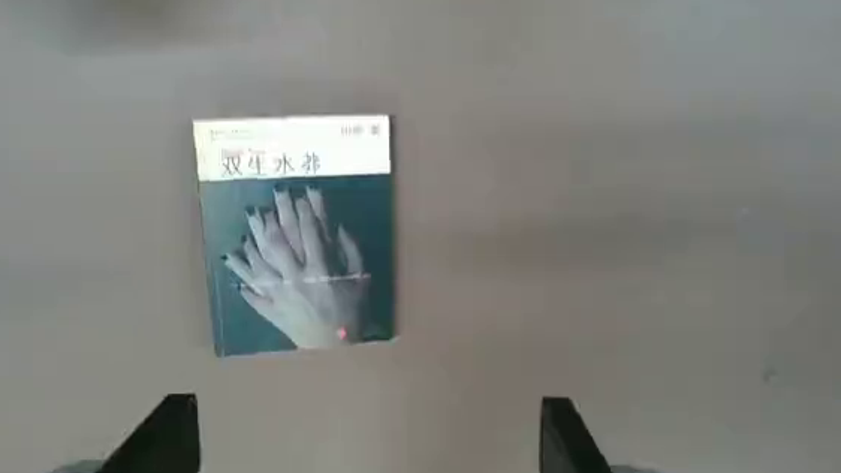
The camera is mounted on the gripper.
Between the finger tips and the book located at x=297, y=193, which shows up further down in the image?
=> the finger tips
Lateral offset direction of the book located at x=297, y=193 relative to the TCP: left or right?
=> left
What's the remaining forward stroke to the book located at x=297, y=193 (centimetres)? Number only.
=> 35.4
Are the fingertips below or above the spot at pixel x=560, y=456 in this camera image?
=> above
